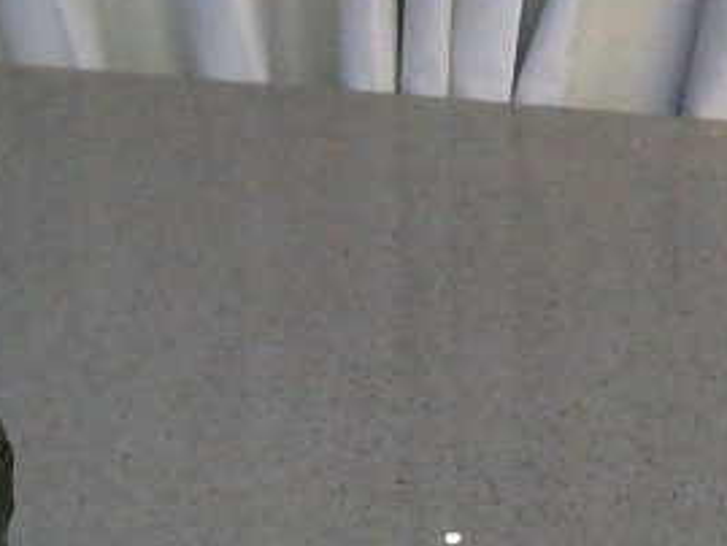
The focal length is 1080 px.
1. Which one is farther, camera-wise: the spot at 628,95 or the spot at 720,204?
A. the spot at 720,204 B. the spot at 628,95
B.
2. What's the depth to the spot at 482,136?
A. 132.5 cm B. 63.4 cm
B.
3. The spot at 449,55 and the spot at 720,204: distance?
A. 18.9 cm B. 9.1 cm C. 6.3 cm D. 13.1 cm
A.
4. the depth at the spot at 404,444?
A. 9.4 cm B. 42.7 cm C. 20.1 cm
B.
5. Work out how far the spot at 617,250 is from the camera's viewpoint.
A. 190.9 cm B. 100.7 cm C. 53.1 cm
C.
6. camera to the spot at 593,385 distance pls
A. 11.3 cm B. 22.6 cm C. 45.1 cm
C.
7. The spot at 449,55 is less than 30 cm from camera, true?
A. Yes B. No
B.
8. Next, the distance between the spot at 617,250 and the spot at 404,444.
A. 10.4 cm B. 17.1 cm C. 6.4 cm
B.
